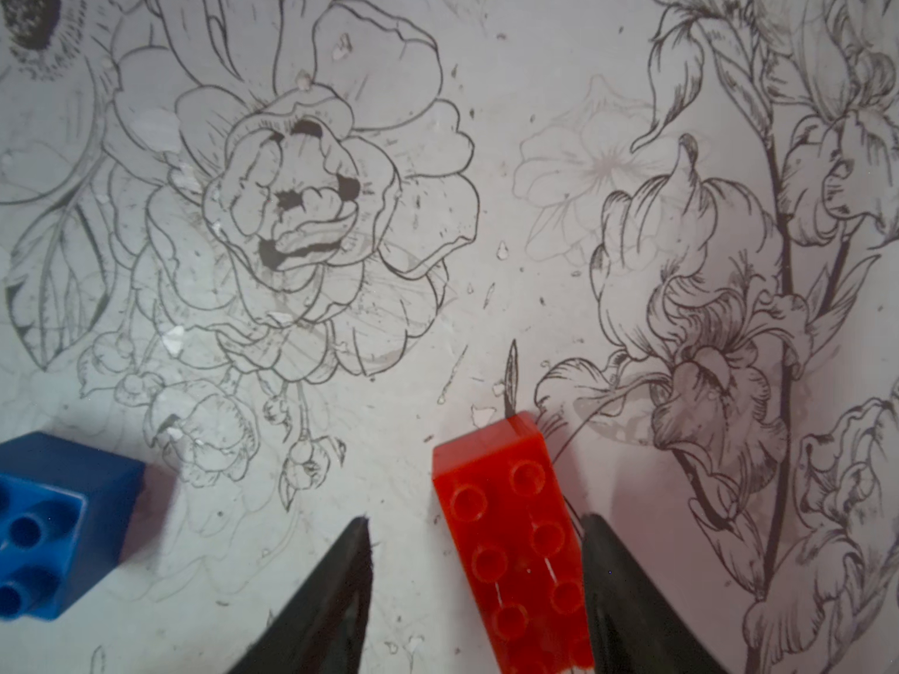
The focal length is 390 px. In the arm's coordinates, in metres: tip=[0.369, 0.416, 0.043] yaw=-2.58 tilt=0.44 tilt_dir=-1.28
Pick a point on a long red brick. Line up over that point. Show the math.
Long red brick: at (509, 537)
Spot straight below the gripper: (476, 521)
Error right in the picture ≈ 0.009 m
Error up in the picture ≈ -0.006 m
Picture right, in the arm's axes = (cos(yaw), sin(yaw)) = (cos(-2.58), sin(-2.58)) = (-0.846, -0.533)
Picture up, in the arm's axes = (-sin(yaw), cos(yaw)) = (0.533, -0.846)
Move = error right · picture right + error up · picture up = 0.009 · (-0.846, -0.533) + (-0.006) · (0.533, -0.846) = (-0.011, 0.000) m
Target = tip + move = (0.369, 0.416) + (-0.011, 0.000) = (0.358, 0.416) m
Distance to move = √((-0.011)² + 0.000²) = 0.011 m
Lined up before the move (within 0.02 m)? 0.011 < 0.02, so yes
